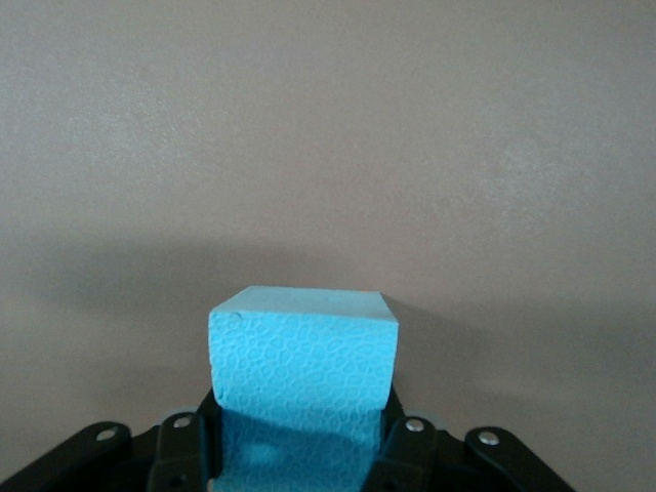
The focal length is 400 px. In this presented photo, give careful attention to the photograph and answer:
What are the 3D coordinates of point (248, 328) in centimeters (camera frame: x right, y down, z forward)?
(-2.5, 2.3, 11.8)

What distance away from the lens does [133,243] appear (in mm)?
182

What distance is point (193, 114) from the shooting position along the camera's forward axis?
6.91 inches

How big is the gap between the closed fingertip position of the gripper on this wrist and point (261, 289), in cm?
5.0

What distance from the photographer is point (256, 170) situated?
175 millimetres

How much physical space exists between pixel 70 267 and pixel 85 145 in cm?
5.7

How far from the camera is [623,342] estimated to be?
17.0 cm

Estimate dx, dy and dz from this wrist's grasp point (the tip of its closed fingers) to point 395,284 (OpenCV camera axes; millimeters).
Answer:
(38, -47, 11)

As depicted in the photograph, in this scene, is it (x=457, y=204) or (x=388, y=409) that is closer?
(x=388, y=409)

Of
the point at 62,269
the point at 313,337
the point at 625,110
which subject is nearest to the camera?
the point at 313,337

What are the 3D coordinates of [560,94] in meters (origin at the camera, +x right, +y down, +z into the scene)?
(0.096, -0.065, 0.164)

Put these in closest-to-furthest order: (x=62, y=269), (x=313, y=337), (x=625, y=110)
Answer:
(x=313, y=337) → (x=625, y=110) → (x=62, y=269)

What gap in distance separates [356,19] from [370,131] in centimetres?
4.7

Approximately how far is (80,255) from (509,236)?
7.65 inches

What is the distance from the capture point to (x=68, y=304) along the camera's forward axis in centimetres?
18.6

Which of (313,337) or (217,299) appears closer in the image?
(313,337)

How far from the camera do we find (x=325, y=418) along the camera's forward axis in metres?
0.121

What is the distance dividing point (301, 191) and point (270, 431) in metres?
0.097

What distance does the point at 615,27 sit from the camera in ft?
0.528

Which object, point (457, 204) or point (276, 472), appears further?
point (457, 204)

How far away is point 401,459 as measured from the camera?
0.095 m

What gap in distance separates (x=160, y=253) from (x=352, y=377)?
111 mm

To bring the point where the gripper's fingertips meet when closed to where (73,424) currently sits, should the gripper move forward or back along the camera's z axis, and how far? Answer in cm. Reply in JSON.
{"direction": "forward", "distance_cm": 2.7}

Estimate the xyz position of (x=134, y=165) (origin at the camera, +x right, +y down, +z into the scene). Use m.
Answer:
(-0.089, -0.038, 0.179)

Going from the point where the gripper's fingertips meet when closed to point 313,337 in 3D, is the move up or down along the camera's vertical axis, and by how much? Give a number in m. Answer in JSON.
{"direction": "up", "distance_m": 0.036}

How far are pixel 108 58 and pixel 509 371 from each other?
0.227 meters

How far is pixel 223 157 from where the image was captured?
176mm
